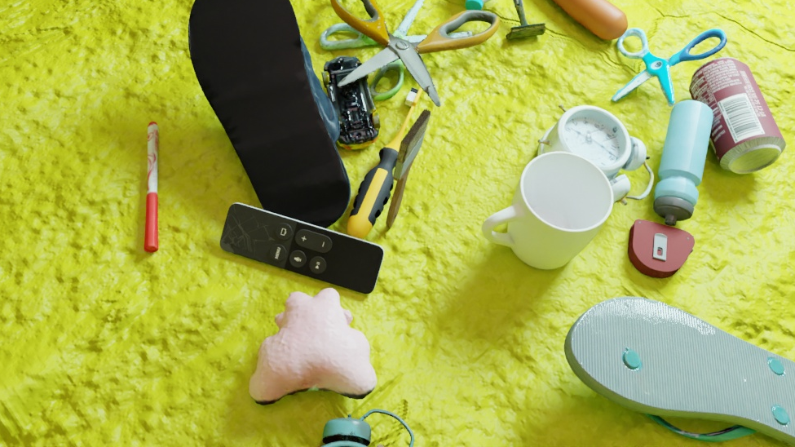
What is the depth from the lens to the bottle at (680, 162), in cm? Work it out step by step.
Opposite edges: (695, 100), (669, 224)
True span parallel to the image plane ≈ 12.6 cm
Span in the image = √((695 - 669)² + (224 - 100)²) = 127 px
Focal length ≈ 750 px
Distance = focal length × true span / span in the image = 750 × 12.6 / 127 = 74.4 cm
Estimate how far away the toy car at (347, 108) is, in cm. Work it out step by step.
Opposite edges: (341, 56), (361, 149)
True span parallel to the image plane ≈ 9.7 cm
Span in the image = √((361 - 341)² + (149 - 56)²) = 95 px
Distance = focal length × true span / span in the image = 750 × 9.7 / 95 = 76.6 cm
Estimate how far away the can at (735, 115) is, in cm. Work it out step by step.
Opposite edges: (713, 59), (759, 169)
True span parallel to the image plane ≈ 12.4 cm
Span in the image = √((759 - 713)² + (169 - 59)²) = 119 px
Distance = focal length × true span / span in the image = 750 × 12.4 / 119 = 78.2 cm
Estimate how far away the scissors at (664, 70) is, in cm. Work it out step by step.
Opposite edges: (616, 43), (726, 43)
True span parallel to the image plane ≈ 11.9 cm
Span in the image = 726 - 616 = 110 px
Distance = focal length × true span / span in the image = 750 × 11.9 / 110 = 81.1 cm
